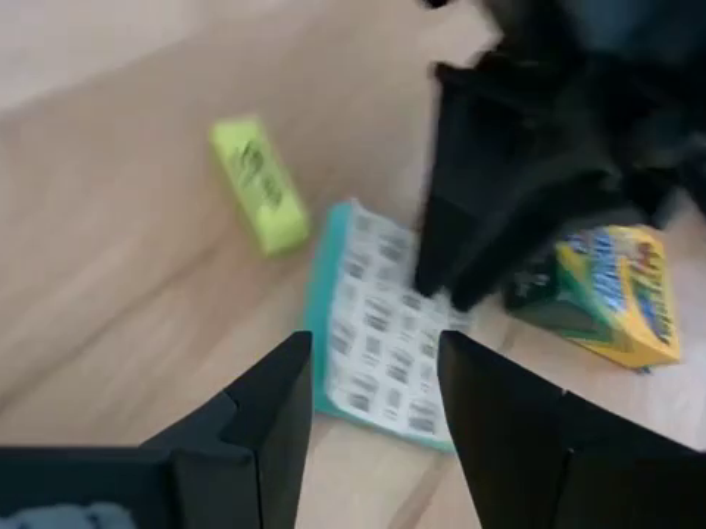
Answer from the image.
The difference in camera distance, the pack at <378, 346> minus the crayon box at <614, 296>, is -0.052m.
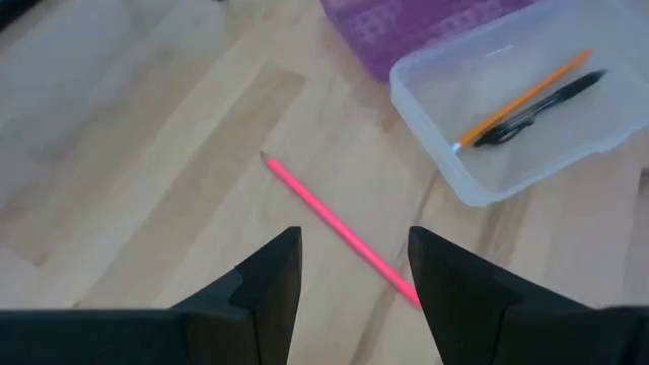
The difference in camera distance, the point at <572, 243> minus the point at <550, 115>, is -0.044m.
